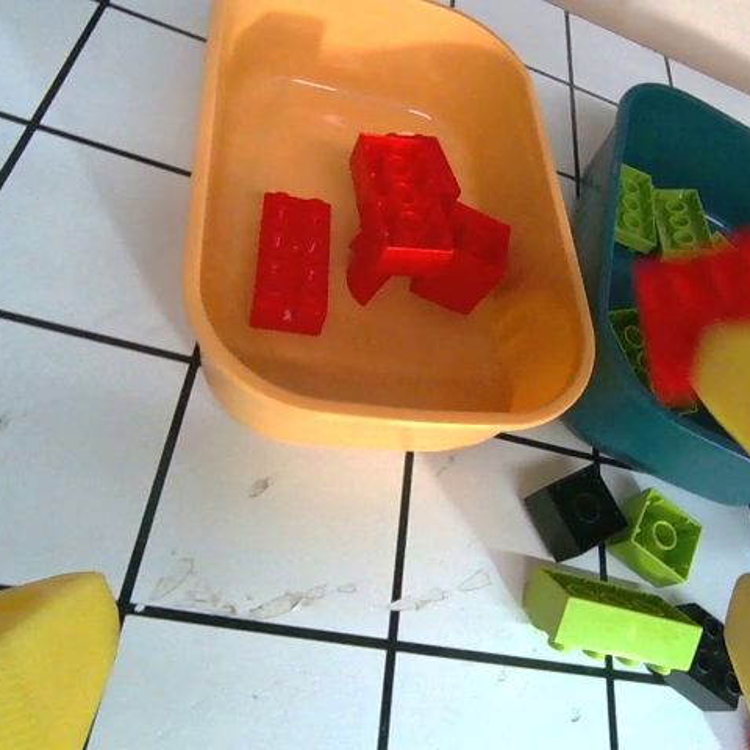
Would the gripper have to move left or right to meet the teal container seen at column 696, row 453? right
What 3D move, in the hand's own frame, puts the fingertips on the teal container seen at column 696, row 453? right: 4.8 inches; down: 3.1 inches; forward: 6.3 inches
